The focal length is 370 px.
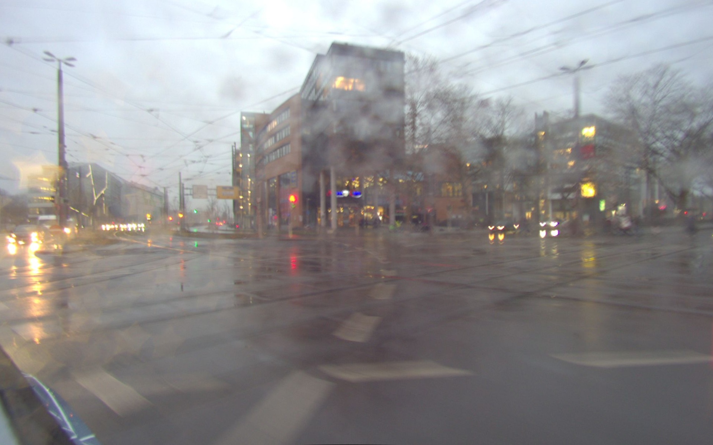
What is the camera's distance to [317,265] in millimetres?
12024

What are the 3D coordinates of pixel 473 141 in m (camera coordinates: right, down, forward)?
(16.48, -10.43, 49.79)

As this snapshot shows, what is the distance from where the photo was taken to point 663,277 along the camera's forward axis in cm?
874

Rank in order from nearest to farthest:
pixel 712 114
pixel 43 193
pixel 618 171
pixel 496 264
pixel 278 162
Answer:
pixel 496 264
pixel 43 193
pixel 618 171
pixel 712 114
pixel 278 162

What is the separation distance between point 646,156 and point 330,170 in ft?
133

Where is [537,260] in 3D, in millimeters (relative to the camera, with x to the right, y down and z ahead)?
(6237, 1268, 12418)

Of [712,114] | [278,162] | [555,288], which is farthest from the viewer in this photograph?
[278,162]

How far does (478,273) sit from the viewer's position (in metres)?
9.60

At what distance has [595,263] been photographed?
10.9m

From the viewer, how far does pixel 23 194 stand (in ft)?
61.4

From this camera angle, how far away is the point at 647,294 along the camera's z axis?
258 inches

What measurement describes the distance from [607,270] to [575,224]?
2746 centimetres

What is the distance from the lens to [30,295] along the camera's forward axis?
25.3 ft

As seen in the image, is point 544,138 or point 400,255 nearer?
point 400,255

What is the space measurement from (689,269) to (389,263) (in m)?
7.86

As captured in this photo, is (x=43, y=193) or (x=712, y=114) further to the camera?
(x=712, y=114)

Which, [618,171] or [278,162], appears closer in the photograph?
[618,171]

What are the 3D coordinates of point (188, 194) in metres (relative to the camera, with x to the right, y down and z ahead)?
(-25.95, -4.13, 59.07)

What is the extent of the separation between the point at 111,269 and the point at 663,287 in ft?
48.1

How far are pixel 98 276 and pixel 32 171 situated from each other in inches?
519

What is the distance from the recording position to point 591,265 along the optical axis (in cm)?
1073

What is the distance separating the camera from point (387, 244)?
21692mm

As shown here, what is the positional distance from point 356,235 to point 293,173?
1151 inches
